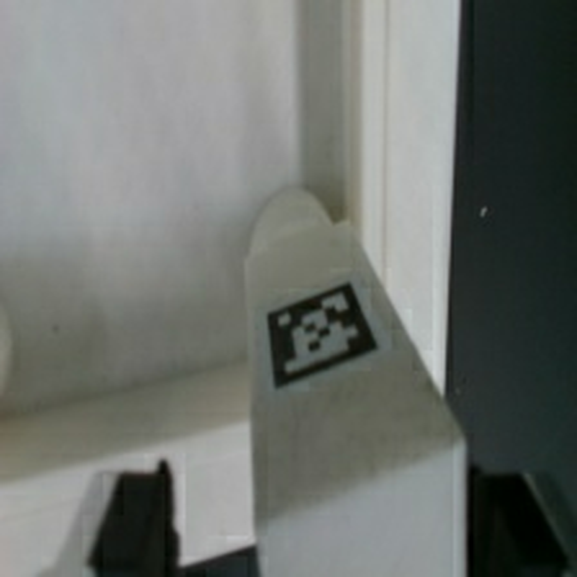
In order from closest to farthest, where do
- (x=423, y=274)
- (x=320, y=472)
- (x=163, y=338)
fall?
(x=320, y=472) → (x=423, y=274) → (x=163, y=338)

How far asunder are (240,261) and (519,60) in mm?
108

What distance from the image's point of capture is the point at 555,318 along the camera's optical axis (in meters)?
0.172

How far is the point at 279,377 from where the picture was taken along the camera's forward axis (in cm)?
8.0

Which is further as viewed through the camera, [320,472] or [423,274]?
[423,274]

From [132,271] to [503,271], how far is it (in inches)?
5.59

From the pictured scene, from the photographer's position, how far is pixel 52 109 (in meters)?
0.128

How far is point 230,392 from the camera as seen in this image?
0.461 ft

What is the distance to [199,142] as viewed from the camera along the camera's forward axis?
13.6cm

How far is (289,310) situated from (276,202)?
0.165 ft

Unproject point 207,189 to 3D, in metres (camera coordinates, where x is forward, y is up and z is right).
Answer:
(0.139, 0.018, -0.029)

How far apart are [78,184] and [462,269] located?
5.53 inches

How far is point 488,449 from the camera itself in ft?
0.594

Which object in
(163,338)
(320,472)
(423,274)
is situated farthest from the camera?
(163,338)

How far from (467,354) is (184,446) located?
115mm

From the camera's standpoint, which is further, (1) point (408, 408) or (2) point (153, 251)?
(2) point (153, 251)

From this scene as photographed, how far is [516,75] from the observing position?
0.487 ft

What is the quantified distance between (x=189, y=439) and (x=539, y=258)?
14.1 centimetres

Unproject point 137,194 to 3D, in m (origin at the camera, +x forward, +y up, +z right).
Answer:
(0.137, 0.017, -0.052)

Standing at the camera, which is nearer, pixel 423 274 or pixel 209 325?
pixel 423 274

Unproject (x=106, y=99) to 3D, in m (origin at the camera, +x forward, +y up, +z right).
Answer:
(0.130, 0.033, -0.059)

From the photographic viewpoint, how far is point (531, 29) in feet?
0.478

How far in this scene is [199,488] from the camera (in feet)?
0.429
